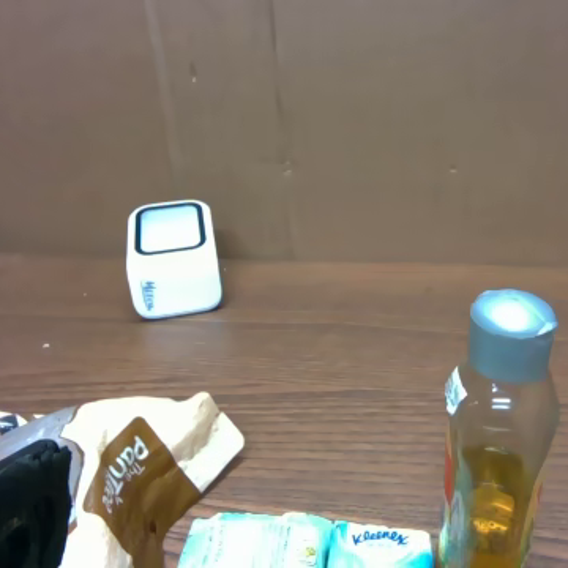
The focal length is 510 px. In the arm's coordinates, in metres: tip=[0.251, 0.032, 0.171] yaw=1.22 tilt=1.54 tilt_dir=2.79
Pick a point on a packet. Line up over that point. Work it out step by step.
Packet: at (152, 447)
Spot straight below the gripper: below the picture
Offset right in the picture ≈ -0.116 m
Offset up in the picture ≈ 0.154 m
Picture right, in the arm's axes = (cos(yaw), sin(yaw)) = (cos(1.22), sin(1.22)) = (0.344, 0.939)
Picture up, in the arm's axes = (-sin(yaw), cos(yaw)) = (-0.939, 0.344)
Move = offset right × picture right + offset up × picture up = -0.116 × (0.344, 0.939) + 0.154 × (-0.939, 0.344) = (-0.185, -0.056) m
New position = tip + move = (0.251, 0.032) + (-0.185, -0.056) = (0.066, -0.024) m
Distance to move = √((-0.185)² + (-0.056)²) = 0.193 m
Lined up already (within 0.02 m)? 0.193 ≥ 0.02, so no
